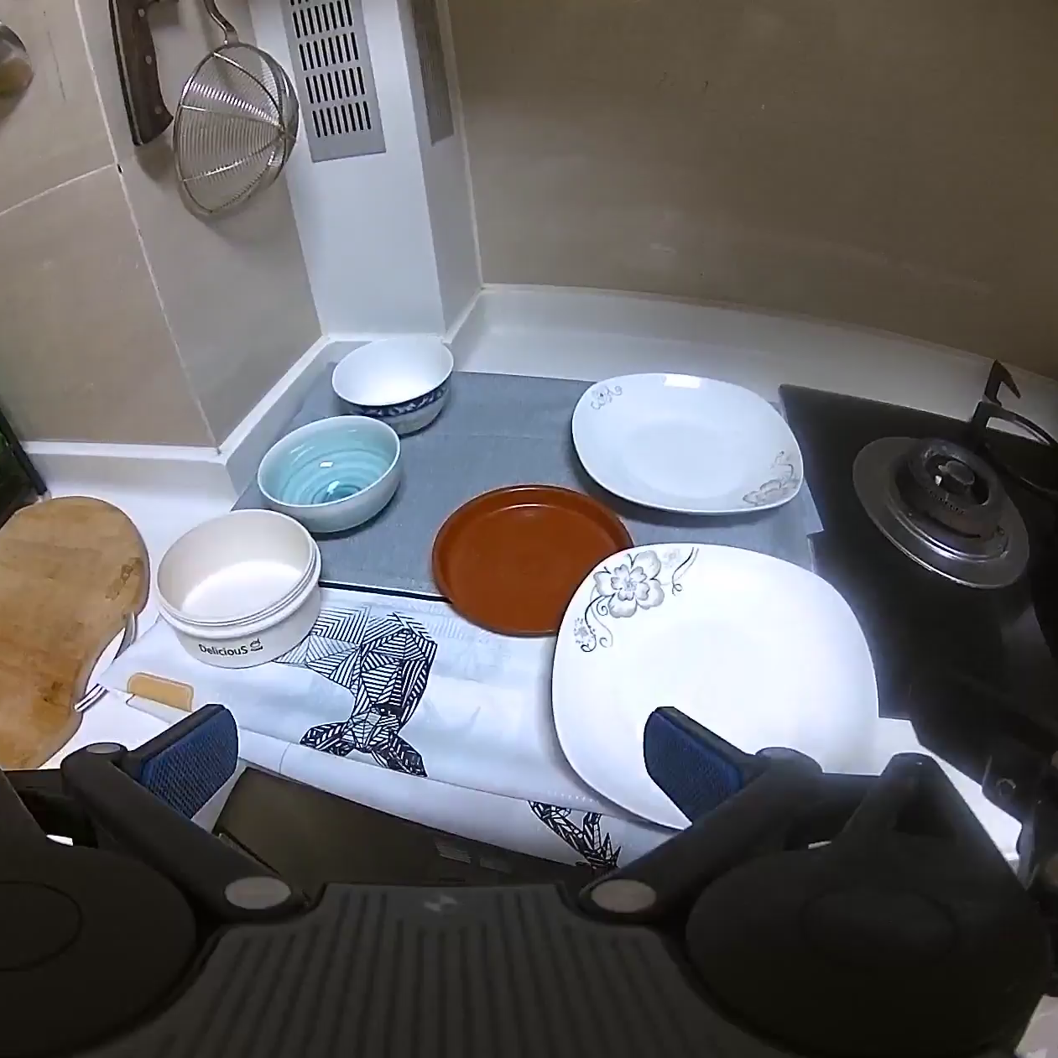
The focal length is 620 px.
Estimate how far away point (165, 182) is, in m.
0.394
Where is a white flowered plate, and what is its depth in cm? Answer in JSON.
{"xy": [735, 638], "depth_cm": 39.7}
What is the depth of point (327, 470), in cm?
56.4
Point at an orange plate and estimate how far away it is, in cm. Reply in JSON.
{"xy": [511, 558], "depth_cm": 48.4}
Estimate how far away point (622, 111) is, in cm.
53.2
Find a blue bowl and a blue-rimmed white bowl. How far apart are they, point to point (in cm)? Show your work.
Blue bowl: pixel (334, 471), depth ≈ 56.4 cm
Blue-rimmed white bowl: pixel (394, 380), depth ≈ 63.1 cm
Gap in the image plane ≈ 11.7 cm
Depth gap = 63.1 − 56.4 = 6.7 cm
Distance = √(gap in the image plane² + depth gap²) = √(11.7² + 6.7²) = 13.5 cm
